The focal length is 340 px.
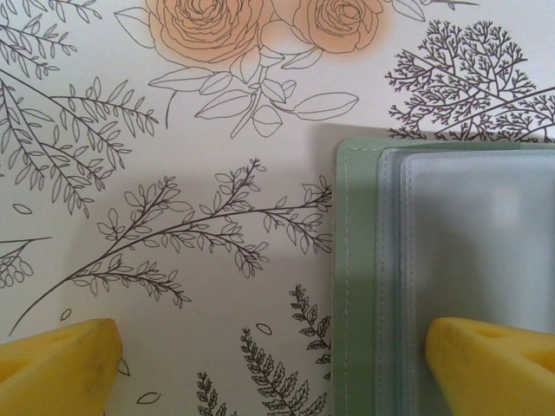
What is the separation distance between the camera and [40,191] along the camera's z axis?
0.100m

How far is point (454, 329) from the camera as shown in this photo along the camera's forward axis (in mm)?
84

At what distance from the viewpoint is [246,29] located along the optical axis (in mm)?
105

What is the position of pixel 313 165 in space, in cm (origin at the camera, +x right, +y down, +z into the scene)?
(1.0, -1.3, 10.4)

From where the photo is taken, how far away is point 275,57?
4.14 inches

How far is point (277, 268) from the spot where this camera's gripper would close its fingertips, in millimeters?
18

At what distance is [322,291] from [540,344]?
0.053 metres

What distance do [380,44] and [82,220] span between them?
10.7 cm

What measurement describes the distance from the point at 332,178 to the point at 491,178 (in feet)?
0.145

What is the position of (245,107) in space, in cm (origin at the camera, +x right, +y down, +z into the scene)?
(-1.1, -3.1, 10.4)

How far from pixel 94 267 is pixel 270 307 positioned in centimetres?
5.3

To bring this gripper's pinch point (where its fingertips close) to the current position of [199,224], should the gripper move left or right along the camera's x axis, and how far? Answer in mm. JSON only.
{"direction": "left", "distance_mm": 26}

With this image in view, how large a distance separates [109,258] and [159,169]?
1.19 inches

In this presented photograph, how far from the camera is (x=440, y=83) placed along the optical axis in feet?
0.350

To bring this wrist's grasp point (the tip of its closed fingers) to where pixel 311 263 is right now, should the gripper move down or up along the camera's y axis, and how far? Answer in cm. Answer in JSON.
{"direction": "up", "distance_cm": 1.8}

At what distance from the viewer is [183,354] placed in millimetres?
99

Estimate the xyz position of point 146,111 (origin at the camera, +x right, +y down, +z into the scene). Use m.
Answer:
(-0.041, -0.030, 0.103)

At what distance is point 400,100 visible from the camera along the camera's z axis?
10.6 cm

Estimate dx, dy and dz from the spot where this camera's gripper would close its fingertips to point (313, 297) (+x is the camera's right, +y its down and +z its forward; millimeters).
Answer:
(8, -8, 8)

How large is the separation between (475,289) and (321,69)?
80 mm

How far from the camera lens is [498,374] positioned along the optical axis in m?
0.066

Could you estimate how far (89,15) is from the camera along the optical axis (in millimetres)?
104

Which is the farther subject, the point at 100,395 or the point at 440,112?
the point at 440,112
